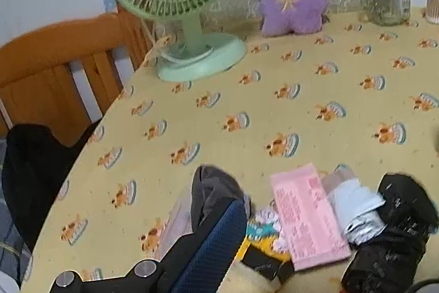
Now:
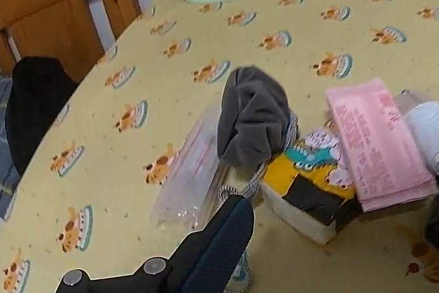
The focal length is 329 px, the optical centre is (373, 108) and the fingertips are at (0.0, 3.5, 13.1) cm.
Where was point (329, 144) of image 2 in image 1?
[272, 219]
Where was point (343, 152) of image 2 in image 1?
[282, 226]
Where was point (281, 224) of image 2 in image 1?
[242, 279]
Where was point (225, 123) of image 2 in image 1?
[195, 209]
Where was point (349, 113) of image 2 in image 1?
[285, 195]
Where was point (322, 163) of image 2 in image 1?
[267, 234]
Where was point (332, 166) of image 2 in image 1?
[275, 236]
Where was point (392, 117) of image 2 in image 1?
[317, 197]
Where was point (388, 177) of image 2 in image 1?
[312, 244]
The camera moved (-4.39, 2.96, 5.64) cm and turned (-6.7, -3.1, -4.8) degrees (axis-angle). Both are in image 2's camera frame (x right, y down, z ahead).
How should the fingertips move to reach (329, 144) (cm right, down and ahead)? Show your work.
Match in image 1: (272, 219)
Lens distortion: too large to triangulate
Depth: about 18.5 cm
Right of the camera = (x - centre x) * depth / focal length = (329 - 373) * 18.5 / 329 = -2.5 cm
Down from the camera = (y - centre y) * depth / focal length = (144 - 108) * 18.5 / 329 = 2.0 cm
Offset = (right, down, depth) - fingertips = (-2.5, 2.0, 18.5) - (0.0, 3.5, 13.1) = (-2.5, -1.5, 5.4) cm
Between the fingers? no
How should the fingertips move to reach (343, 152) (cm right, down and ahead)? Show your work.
Match in image 1: (282, 226)
Lens distortion: too large to triangulate
Depth: about 18.1 cm
Right of the camera = (x - centre x) * depth / focal length = (343 - 373) * 18.1 / 329 = -1.7 cm
Down from the camera = (y - centre y) * depth / focal length = (152 - 108) * 18.1 / 329 = 2.4 cm
Offset = (right, down, depth) - fingertips = (-1.7, 2.4, 18.1) - (0.0, 3.5, 13.1) = (-1.7, -1.1, 5.0) cm
Between the fingers? no
